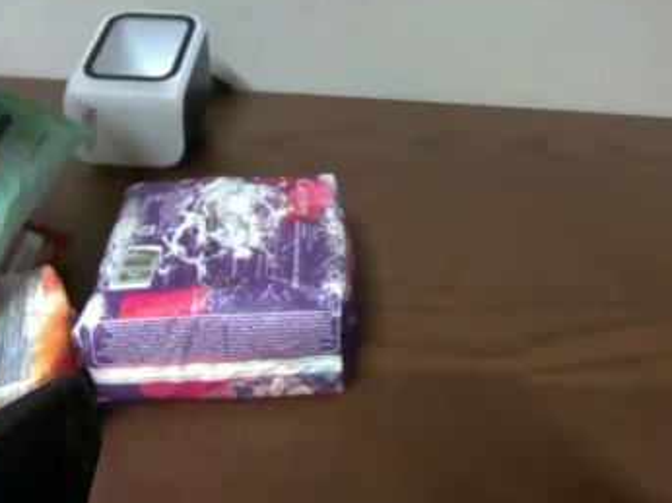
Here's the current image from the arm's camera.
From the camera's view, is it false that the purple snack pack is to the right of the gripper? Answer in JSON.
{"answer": "yes"}
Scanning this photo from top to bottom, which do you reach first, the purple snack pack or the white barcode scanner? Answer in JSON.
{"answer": "the white barcode scanner"}
